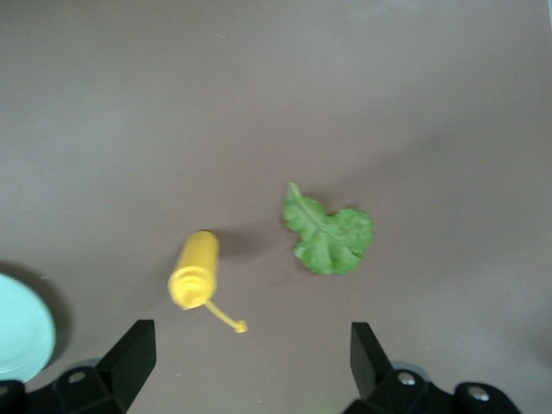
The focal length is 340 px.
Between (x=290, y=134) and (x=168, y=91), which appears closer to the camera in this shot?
(x=168, y=91)

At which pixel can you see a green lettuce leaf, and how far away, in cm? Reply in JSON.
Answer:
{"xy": [332, 237], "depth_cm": 51.9}

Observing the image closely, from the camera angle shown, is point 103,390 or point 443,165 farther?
point 443,165

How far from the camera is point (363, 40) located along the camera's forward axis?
0.459 metres

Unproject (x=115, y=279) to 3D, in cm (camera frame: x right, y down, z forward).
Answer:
(-24.3, 10.7, 49.5)

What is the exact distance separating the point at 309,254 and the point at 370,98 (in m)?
0.248

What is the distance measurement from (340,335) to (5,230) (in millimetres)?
533

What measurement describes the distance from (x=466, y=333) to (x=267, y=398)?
383mm

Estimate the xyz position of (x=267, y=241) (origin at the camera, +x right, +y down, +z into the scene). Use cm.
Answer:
(-1.6, 5.2, 51.5)

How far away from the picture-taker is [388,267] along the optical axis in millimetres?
557

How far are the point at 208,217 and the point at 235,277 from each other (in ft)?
0.344

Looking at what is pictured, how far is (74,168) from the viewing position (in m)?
0.448

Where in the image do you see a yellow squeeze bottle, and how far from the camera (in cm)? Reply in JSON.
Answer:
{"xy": [194, 270], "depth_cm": 36.7}

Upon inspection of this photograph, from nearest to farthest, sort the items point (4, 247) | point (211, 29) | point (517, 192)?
1. point (211, 29)
2. point (4, 247)
3. point (517, 192)

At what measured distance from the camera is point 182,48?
16.94 inches

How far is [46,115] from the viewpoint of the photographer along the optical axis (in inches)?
16.82

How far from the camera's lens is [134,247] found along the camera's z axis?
1.597 ft

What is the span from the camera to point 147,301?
512mm

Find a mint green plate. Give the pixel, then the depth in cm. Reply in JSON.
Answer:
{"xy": [17, 331], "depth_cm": 48.7}

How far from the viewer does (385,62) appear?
18.55 inches
